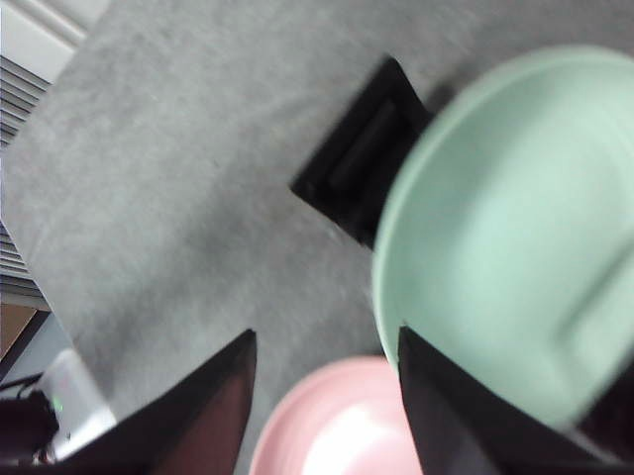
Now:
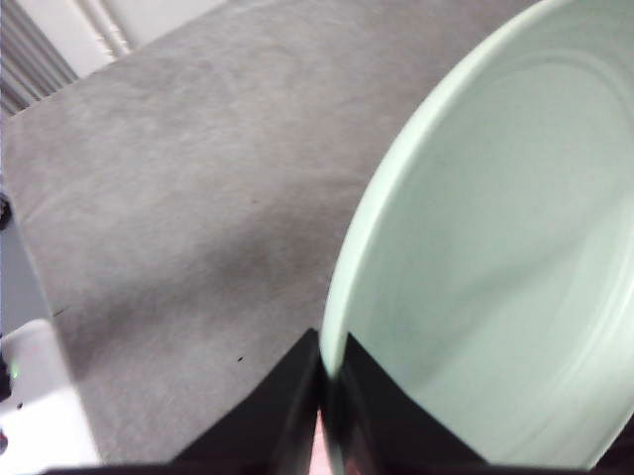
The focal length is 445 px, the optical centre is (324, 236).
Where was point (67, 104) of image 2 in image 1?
[35, 132]
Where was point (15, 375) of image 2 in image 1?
[58, 408]
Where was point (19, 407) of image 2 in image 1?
[68, 437]
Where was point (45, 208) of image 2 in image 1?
[42, 242]
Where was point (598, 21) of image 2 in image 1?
out of view
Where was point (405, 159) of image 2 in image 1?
moved
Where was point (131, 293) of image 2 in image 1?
[130, 300]
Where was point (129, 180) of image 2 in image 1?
[101, 187]
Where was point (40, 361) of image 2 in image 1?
[74, 389]
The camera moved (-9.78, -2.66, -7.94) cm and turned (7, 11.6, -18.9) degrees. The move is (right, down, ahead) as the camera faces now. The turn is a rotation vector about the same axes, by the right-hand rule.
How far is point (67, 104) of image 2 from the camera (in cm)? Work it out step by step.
In image 1: (35, 132)
Lens distortion: small
With the camera's turn undone = (35, 132) rotated by (-7, -11.6, 18.9) degrees = (-48, 62)
Shift in x = -48 - 67 = -115 px
Pixels from centre = -48 - 324 = -372 px
Depth = (focal length × move right - pixels from centre × move ahead) / shift = (445 × (-9.78) - (-372) × (-7.94)) / (-115) = (-4352.1 - 2953.68) / (-115) = -7305.78 / (-115) = 63.5 cm
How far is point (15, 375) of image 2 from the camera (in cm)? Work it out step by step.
In image 1: (58, 408)
Lens distortion: small
With the camera's turn undone = (58, 408) rotated by (-7, -11.6, 18.9) degrees = (-166, 374)
Shift in x = -166 - 15 = -181 px
Pixels from centre = -166 - 324 = -490 px
Depth = (focal length × move right - pixels from centre × move ahead) / shift = (445 × (-9.78) - (-490) × (-7.94)) / (-181) = (-4352.1 - 3890.6) / (-181) = -8242.7 / (-181) = 45.5 cm
